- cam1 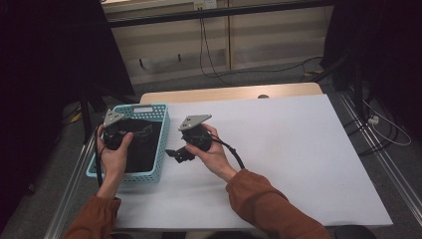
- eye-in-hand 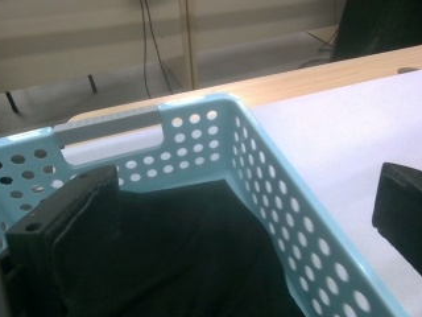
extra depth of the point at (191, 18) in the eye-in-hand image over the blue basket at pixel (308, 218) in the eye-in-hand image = 1190 mm.
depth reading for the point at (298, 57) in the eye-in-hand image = 1927 mm.
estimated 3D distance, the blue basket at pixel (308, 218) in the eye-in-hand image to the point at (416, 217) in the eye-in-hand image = 90 mm.
